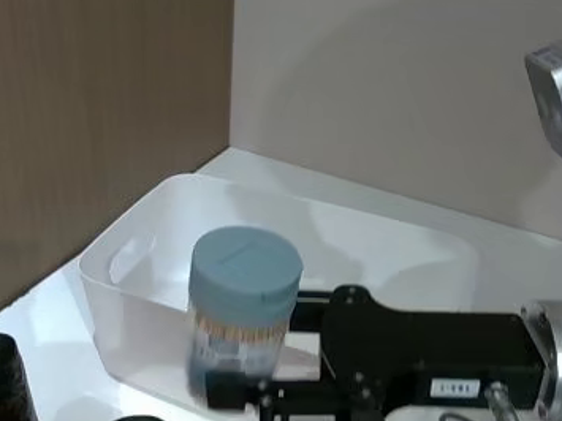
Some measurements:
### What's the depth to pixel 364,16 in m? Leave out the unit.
0.771

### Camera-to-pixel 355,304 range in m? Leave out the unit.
0.321

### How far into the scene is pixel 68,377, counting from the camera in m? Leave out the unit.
0.542

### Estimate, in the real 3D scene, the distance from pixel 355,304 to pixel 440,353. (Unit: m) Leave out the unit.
0.050

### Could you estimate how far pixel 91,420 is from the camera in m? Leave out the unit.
0.505

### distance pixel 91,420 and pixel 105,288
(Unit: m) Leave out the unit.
0.123

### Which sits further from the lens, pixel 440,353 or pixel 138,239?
pixel 138,239

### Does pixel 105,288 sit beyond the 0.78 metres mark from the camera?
no

